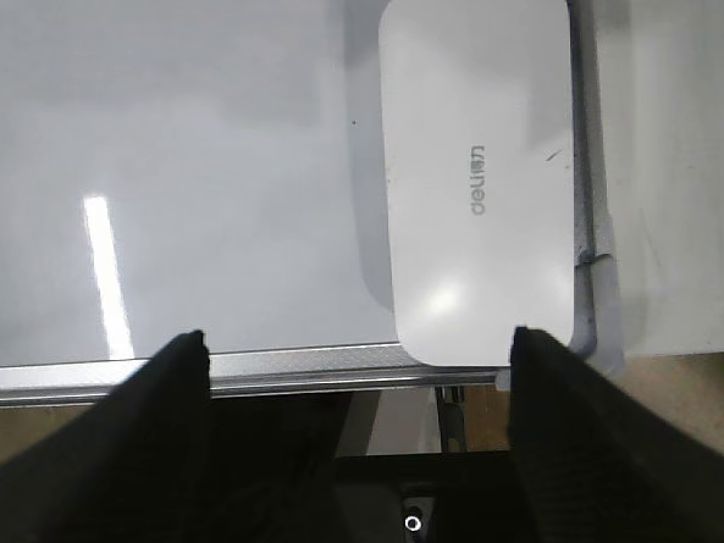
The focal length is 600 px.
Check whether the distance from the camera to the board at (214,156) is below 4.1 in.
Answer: No
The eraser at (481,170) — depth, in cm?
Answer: Approx. 20.7 cm
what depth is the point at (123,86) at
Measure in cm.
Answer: Approx. 25.5 cm
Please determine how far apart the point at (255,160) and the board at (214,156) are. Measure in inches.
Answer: Approx. 0.7 in
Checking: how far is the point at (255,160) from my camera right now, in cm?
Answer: Approx. 25.2 cm
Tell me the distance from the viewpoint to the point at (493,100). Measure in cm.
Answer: Approx. 20.4 cm
